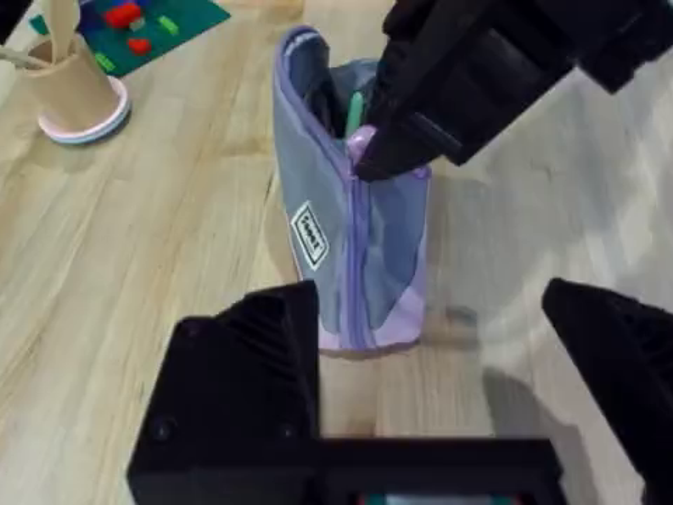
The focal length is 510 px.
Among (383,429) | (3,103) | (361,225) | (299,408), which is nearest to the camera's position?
(299,408)

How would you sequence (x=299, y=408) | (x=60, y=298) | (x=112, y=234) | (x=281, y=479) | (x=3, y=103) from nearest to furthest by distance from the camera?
(x=281, y=479)
(x=299, y=408)
(x=60, y=298)
(x=112, y=234)
(x=3, y=103)

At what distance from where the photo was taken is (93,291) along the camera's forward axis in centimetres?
35.7

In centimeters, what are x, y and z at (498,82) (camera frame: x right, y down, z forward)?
(5.2, -5.5, 16.9)

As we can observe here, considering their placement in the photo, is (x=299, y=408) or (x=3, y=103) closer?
(x=299, y=408)

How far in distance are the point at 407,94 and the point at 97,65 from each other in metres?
0.337

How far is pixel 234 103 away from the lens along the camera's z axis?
1.488ft

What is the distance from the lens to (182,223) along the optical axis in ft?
1.262

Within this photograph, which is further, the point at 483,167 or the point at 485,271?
the point at 483,167

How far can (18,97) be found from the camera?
48.0 centimetres

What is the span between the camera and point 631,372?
0.134m

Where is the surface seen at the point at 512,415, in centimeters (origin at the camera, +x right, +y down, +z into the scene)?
(10.0, 9.3, 29.5)

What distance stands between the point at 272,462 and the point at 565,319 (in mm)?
109

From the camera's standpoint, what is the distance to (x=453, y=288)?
342 mm

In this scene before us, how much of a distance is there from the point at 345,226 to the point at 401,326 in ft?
0.244

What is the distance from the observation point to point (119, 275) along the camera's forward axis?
1.189 feet

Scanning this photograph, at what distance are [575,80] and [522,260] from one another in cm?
19.1

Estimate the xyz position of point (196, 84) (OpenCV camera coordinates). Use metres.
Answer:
(-0.130, -0.156, 0.472)

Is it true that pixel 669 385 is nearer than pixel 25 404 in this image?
Yes

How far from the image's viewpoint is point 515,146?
15.94 inches

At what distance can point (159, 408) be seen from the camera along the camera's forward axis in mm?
139

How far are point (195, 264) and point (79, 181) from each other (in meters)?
0.140

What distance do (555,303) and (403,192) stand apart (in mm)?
141
